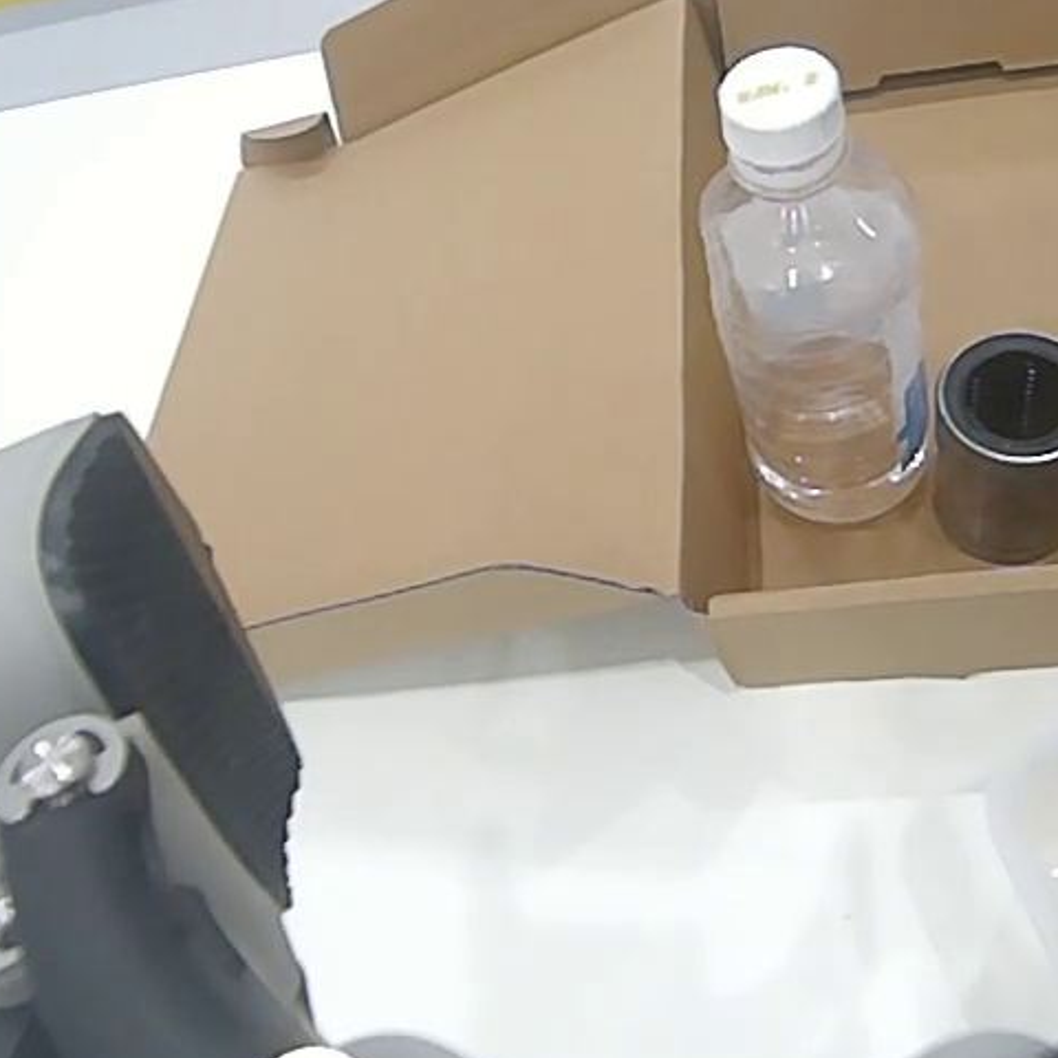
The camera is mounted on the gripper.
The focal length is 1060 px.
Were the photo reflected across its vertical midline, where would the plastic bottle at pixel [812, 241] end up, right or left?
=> left
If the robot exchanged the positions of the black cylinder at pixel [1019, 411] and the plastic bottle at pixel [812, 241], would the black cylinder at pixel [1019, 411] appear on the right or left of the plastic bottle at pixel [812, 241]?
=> left
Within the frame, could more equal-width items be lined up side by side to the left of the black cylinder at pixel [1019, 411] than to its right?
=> yes
